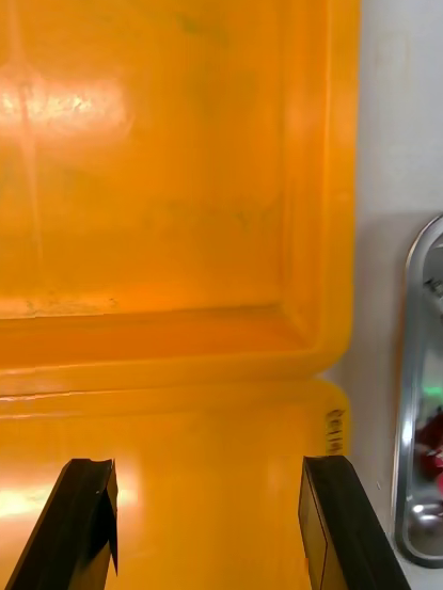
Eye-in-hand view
Q: Depth reading at the yellow bin seen at x=325, y=158?
A: I'd estimate 19.4 cm.
Q: Find the distance between the point at x=189, y=333 and the camera.
A: 24.2 cm.
Q: How much distance separates the camera from the point at x=417, y=481?
A: Around 31.9 cm.
